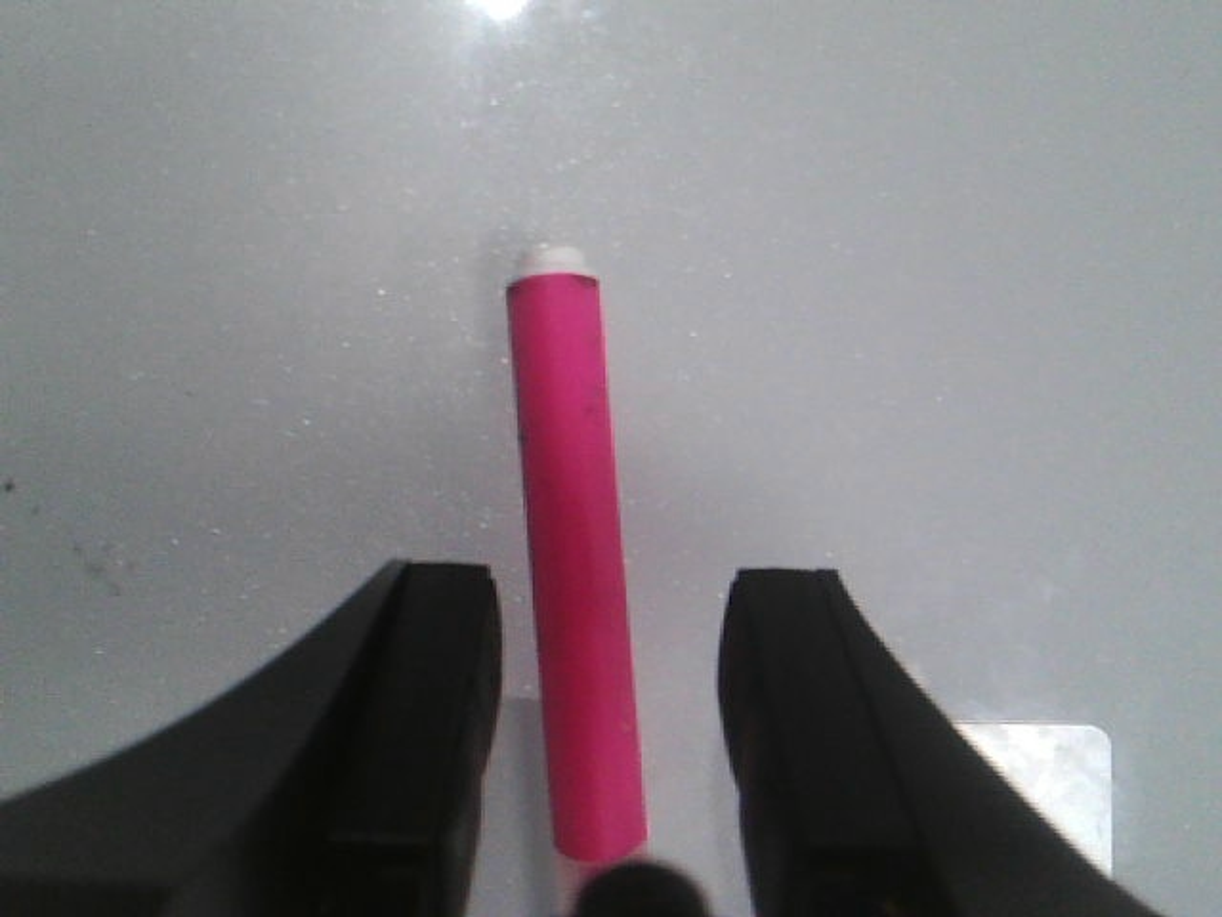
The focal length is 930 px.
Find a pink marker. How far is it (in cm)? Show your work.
Location: (571, 574)
Endpoints: (532, 566), (623, 558)
Apparent size = √((623 - 532)² + (566 - 558)²) = 91 px
True size ≈ 1.5 cm
Depth = focal length · true size / apparent size = 930 · 1.5 / 91 = 15.3 cm
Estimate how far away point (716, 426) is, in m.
0.164
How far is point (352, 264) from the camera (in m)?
0.165
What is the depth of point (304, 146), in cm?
16.6
